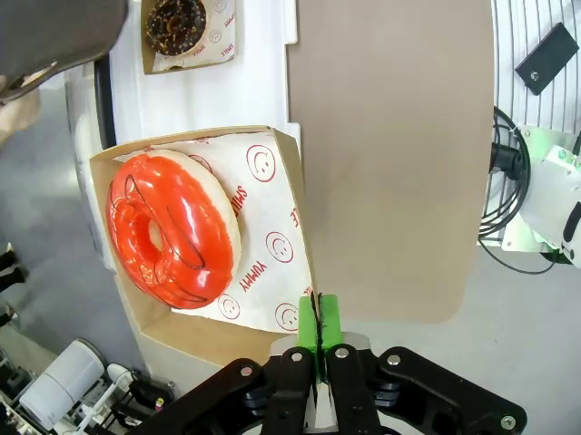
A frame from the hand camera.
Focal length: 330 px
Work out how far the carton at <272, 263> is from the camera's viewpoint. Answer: 17.6 centimeters or so.
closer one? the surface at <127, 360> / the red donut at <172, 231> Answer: That would be the red donut at <172, 231>.
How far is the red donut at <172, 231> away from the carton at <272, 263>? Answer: Approximately 5.7 centimeters.
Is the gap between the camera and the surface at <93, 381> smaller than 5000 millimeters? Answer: yes
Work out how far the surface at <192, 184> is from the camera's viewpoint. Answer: Approximately 14.5 centimeters.
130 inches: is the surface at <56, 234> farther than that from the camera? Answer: no
